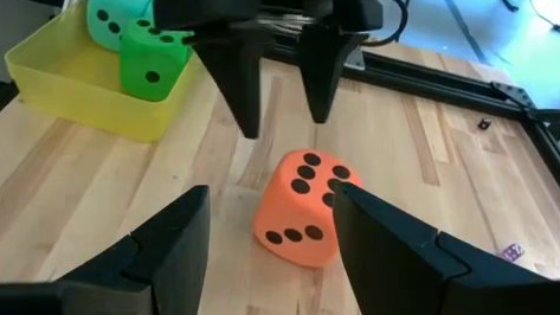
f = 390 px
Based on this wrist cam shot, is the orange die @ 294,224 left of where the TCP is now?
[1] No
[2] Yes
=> [1] No
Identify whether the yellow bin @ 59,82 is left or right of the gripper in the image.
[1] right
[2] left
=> [2] left
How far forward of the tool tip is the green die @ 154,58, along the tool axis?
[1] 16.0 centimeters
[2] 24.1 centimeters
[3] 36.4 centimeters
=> [3] 36.4 centimeters
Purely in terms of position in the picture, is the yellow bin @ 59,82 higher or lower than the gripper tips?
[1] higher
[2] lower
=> [1] higher
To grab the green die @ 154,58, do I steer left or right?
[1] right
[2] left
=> [2] left
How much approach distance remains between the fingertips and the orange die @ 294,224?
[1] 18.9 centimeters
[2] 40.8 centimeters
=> [1] 18.9 centimeters
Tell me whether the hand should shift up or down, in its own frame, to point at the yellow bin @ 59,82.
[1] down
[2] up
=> [1] down
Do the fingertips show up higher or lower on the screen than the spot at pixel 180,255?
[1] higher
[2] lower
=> [1] higher
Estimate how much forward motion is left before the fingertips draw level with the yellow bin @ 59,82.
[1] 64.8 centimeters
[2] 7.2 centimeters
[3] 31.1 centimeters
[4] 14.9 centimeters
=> [3] 31.1 centimeters
